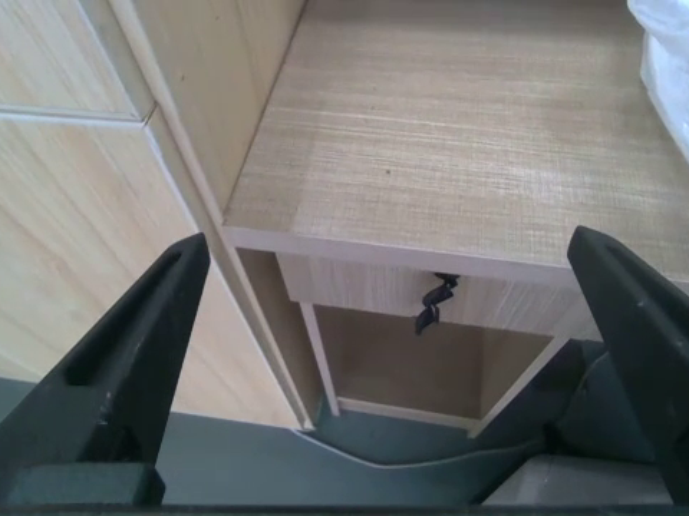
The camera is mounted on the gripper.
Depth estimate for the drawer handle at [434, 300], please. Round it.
14 inches
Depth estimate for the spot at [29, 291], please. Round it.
18 inches
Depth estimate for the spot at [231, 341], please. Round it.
20 inches
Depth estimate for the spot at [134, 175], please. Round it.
11 inches
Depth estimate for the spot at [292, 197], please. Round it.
14 inches
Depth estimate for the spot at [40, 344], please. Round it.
24 inches
